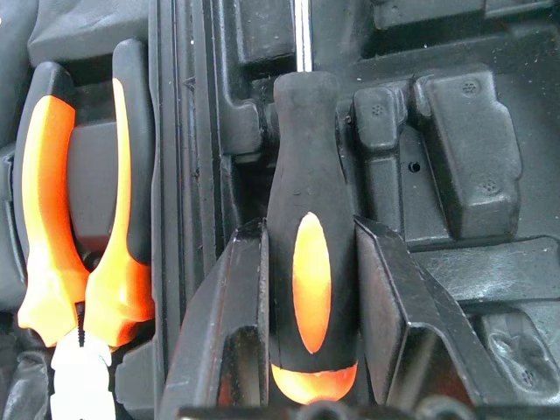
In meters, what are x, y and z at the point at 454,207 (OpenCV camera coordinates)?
(0.047, -0.001, 0.093)

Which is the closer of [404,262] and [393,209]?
[404,262]

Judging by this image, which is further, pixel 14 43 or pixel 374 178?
pixel 14 43

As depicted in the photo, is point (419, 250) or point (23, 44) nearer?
point (419, 250)

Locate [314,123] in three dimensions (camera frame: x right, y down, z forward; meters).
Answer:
(0.008, -0.021, 0.082)

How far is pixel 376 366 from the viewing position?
6.8 centimetres

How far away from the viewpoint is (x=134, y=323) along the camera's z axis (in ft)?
0.328

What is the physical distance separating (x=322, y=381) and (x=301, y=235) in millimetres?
33

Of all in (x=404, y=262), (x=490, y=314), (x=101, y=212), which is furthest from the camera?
(x=101, y=212)

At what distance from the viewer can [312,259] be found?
0.075 meters

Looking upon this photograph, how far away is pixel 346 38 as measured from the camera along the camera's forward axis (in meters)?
0.111

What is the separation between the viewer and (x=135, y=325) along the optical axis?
0.101 metres

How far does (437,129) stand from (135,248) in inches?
3.66

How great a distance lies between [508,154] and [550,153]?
22 mm

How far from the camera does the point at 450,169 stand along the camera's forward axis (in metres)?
0.093

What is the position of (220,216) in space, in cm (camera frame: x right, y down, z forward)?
(-1.7, 0.1, 9.8)

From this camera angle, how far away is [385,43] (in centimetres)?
11.1

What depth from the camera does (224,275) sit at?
69mm

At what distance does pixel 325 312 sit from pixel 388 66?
0.084 metres

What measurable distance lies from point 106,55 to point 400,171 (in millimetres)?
108

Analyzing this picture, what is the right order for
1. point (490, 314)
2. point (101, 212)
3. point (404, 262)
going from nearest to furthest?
point (404, 262) < point (490, 314) < point (101, 212)

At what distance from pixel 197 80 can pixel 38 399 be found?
10.5 centimetres

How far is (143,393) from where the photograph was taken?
0.304 feet
